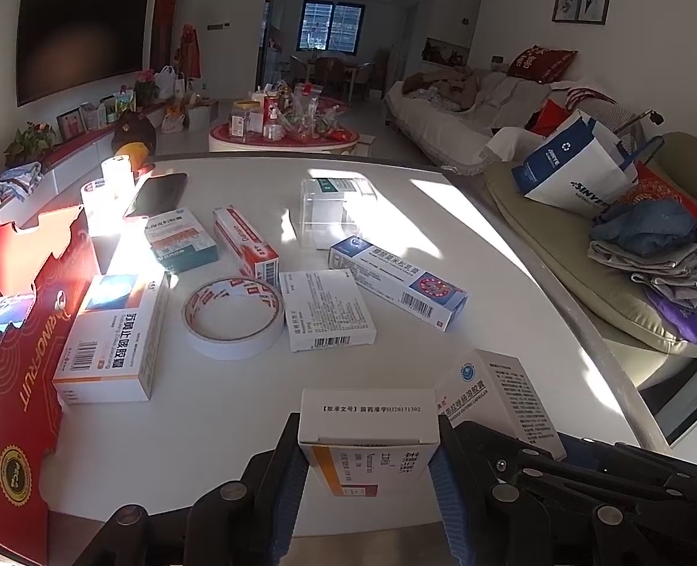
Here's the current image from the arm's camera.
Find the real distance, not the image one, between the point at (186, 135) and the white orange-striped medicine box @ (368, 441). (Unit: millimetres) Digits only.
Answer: 3619
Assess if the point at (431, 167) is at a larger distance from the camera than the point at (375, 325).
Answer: Yes
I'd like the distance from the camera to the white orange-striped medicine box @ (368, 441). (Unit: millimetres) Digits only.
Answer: 89
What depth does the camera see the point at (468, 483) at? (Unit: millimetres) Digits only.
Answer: 70
